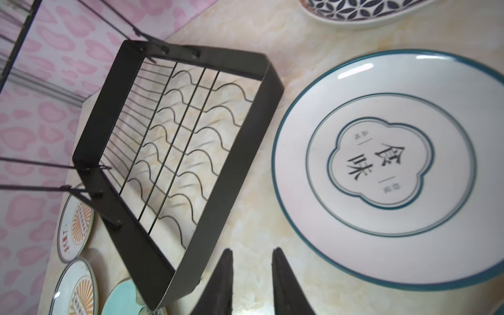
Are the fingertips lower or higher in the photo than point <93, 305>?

Higher

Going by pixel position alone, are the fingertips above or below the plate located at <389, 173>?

Below

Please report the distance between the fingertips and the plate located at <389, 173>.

Approximately 15.7 cm

